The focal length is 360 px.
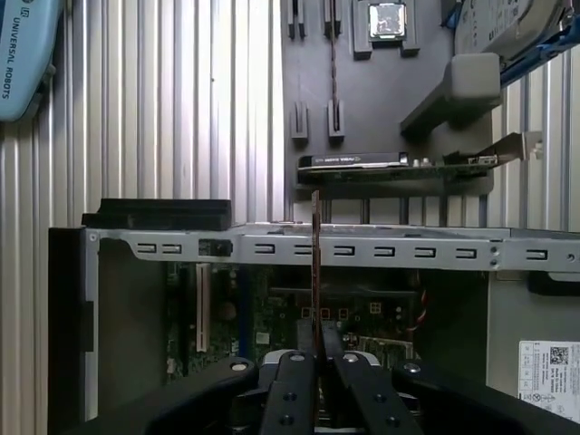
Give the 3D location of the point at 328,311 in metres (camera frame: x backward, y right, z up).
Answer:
(-0.352, 0.037, -0.088)

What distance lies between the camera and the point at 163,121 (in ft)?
1.23

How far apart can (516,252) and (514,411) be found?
13.4 cm

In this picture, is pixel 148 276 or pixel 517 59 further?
pixel 148 276

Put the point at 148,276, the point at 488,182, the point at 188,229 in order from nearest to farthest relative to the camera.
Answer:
the point at 188,229 < the point at 148,276 < the point at 488,182

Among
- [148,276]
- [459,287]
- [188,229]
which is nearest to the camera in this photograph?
[188,229]

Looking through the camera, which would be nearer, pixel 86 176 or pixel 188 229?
pixel 188 229

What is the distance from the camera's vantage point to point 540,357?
0.682ft

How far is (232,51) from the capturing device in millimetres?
370

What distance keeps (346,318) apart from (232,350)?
120 millimetres

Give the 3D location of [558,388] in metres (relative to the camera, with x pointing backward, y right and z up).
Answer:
(-0.208, 0.157, -0.098)

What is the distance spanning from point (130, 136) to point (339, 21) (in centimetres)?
24.1

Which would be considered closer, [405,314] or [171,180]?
[405,314]

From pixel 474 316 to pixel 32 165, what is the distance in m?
0.45

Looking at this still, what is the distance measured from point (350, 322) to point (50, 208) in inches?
13.39

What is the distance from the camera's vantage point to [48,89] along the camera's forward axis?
14.98 inches

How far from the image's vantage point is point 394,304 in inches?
13.85

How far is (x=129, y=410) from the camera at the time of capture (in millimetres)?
84

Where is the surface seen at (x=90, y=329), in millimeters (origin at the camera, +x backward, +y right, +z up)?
(-216, -122, -66)

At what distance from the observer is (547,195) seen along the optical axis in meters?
0.35

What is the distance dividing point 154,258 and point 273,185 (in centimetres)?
18.4

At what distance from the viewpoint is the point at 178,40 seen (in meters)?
0.37

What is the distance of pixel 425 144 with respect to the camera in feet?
1.16
